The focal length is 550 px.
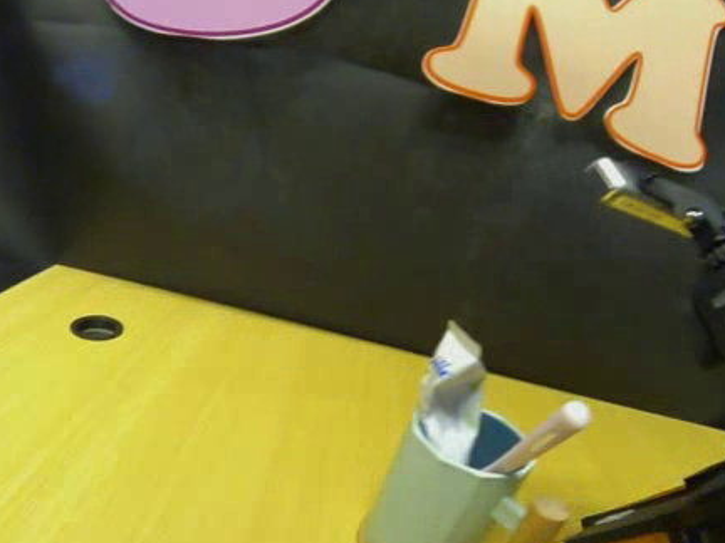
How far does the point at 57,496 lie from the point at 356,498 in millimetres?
208

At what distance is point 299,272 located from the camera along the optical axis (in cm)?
61.2

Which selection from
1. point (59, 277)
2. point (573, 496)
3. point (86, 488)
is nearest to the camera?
point (86, 488)

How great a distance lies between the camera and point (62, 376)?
0.378m

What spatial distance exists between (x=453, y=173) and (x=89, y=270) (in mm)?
442

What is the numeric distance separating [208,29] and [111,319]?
35.5cm

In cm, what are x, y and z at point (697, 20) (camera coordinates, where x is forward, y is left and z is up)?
(50.1, -41.1, 37.7)

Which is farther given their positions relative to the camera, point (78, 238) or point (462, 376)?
point (78, 238)

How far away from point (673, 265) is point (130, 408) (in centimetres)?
64.9

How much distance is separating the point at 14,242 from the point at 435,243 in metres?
0.498

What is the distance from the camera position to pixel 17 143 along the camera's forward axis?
0.515 meters

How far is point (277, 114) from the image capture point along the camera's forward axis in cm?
53.8

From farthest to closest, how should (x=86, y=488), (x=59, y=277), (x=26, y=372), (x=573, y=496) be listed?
(x=59, y=277) > (x=573, y=496) > (x=26, y=372) > (x=86, y=488)

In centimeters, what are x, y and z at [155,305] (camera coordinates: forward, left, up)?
(55.9, 22.7, -3.7)

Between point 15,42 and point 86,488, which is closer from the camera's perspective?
point 86,488

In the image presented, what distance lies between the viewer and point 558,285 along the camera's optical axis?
62.8 cm

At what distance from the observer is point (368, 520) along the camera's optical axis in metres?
0.307

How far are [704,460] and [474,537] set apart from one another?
0.520m

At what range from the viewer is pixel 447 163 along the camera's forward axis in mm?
569

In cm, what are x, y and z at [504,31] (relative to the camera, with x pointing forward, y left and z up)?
(51.0, -15.1, 29.8)

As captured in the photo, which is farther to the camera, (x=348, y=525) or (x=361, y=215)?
(x=361, y=215)

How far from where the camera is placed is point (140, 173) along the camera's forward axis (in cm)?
55.3

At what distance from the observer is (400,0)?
494 millimetres
